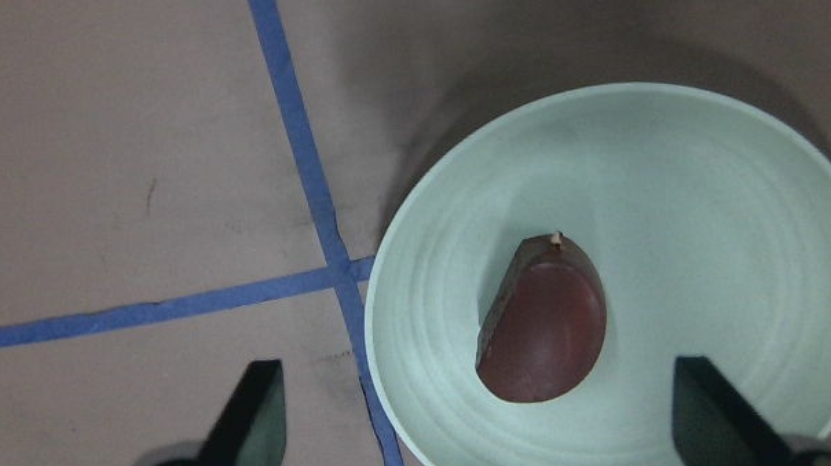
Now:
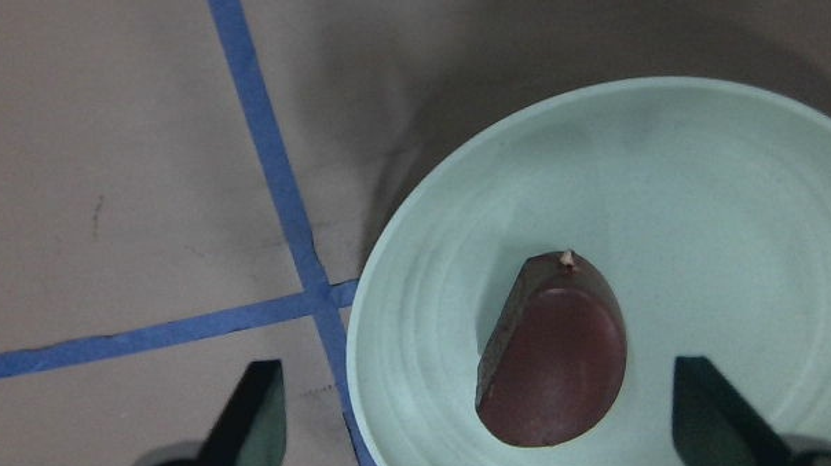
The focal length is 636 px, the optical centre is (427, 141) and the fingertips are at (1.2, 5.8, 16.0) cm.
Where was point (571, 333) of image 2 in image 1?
[558, 303]
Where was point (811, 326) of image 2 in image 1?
[773, 306]
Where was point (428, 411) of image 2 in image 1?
[434, 375]
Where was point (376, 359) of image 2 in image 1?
[389, 328]
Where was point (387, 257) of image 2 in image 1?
[399, 238]
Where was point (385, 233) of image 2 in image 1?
[398, 216]
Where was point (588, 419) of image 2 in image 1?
[572, 378]
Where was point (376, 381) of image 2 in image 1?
[389, 347]
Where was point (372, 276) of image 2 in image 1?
[386, 255]
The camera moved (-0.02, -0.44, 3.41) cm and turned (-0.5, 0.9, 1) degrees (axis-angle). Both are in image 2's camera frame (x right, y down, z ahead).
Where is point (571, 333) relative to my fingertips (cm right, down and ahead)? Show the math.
In image 1: (558, 303)
Lens distortion: small
Corrected for the turn = (558, 303) rotated by (0.5, -0.9, -1) degrees = (550, 294)
Disparity in y = 294 − 333 = -39 px
Pixels from centre = 294 − 141 = 153 px
Depth = (focal length × move down − pixels from centre × move ahead) / disparity = (636 × (-0.44) − 153 × 3.41) / (-39) = (-279.84 − 521.73) / (-39) = -801.57 / (-39) = 20.6 cm
Right of the camera = (x − centre x) × depth / focal length = (571 − 427) × 20.6 / 636 = 4.7 cm
Down from the camera = (y − centre y) × depth / focal length = (333 − 141) × 20.6 / 636 = 6.2 cm
Offset = (right, down, depth) − fingertips = (4.7, 6.2, 20.6) − (1.2, 5.8, 16.0) = (3.5, 0.4, 4.6) cm
Between the fingers? no
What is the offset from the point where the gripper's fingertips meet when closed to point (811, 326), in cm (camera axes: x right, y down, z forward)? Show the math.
In image 1: (773, 306)
Lens distortion: small
Corrected for the turn = (773, 306) rotated by (0.5, -0.9, -1) degrees = (762, 293)
Disparity in x = 762 − 811 = -49 px
Pixels from centre = 762 − 427 = 335 px
Depth = (focal length × move right − pixels from centre × move ahead) / disparity = (636 × (-0.02) − 335 × 3.41) / (-49) = (-12.72 − 1142.35) / (-49) = -1155.07 / (-49) = 23.6 cm
Right of the camera = (x − centre x) × depth / focal length = (811 − 427) × 23.6 / 636 = 14.2 cm
Down from the camera = (y − centre y) × depth / focal length = (326 − 141) × 23.6 / 636 = 6.9 cm
Offset = (right, down, depth) − fingertips = (14.2, 6.9, 23.6) − (1.2, 5.8, 16.0) = (13.0, 1.1, 7.6) cm
Between the fingers? no
